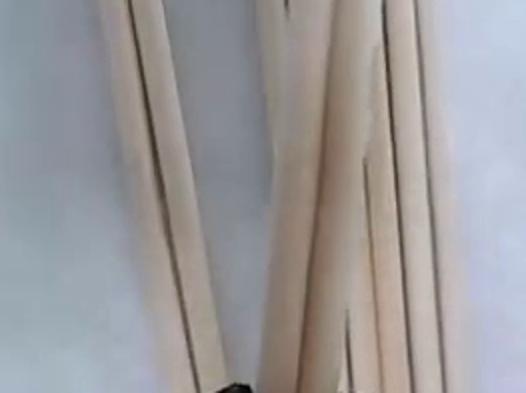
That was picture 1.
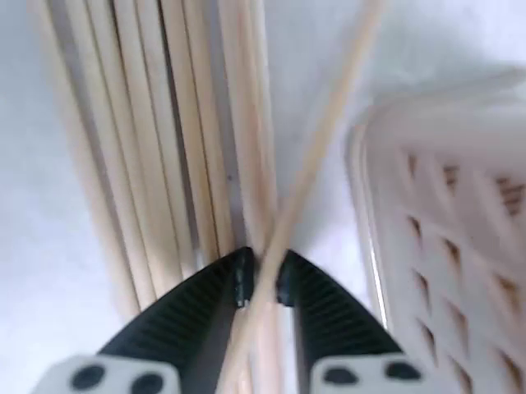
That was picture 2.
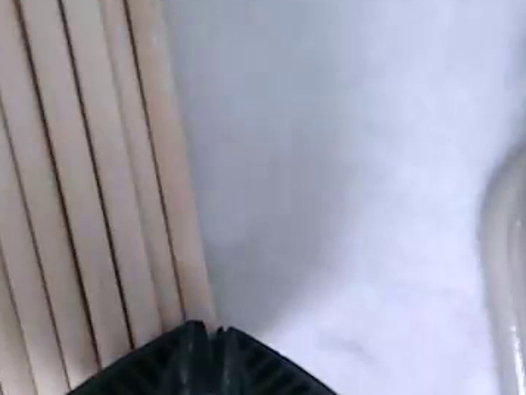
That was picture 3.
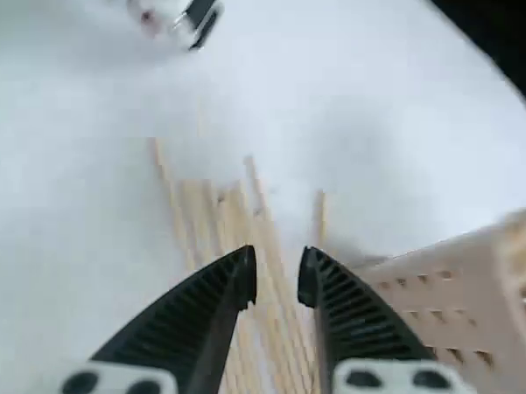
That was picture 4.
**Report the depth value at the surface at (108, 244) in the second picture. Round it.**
14 cm.

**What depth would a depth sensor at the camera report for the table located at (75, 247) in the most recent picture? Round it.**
25 cm.

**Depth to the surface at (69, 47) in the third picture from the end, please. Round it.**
11 cm.

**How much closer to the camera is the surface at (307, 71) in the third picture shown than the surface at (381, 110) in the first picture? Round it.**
5 cm.

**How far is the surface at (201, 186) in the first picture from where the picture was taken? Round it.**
17 cm.

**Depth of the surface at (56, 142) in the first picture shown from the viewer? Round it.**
16 cm.

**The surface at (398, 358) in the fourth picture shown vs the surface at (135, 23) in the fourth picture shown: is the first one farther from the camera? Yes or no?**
No.

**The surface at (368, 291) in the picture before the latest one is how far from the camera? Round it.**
13 cm.

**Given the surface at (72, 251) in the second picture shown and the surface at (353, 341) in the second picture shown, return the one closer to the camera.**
The surface at (353, 341) in the second picture shown.

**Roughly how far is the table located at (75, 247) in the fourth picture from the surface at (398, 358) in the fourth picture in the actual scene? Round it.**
22 cm.

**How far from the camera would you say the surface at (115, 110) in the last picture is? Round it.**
29 cm.

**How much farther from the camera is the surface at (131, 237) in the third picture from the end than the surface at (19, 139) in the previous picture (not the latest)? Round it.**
2 cm.

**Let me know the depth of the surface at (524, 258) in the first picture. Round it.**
18 cm.

